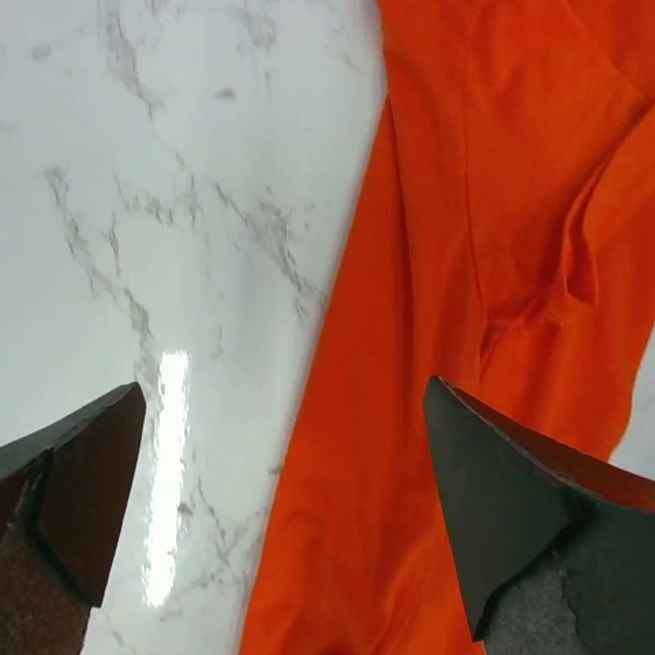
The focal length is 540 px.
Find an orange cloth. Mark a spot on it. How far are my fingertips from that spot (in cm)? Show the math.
Where the fingertips would meet: at (281, 396), depth ~ 14.9 cm
Orange cloth: at (542, 157), depth ~ 31.1 cm
Forward = object depth - fingertip depth = 31.1 - 14.9 = 16.2 cm
Right of the fingertips ~ 15.1 cm
Down from the fingertips ~ -11.9 cm
Total distance = sqrt(forward**2 + right**2 + down**2) = sqrt(16.2**2 + 15.1**2 + (-11.9)**2) = 25.1 cm
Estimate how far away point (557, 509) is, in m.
0.077
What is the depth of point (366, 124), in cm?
32.2
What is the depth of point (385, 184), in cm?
31.8
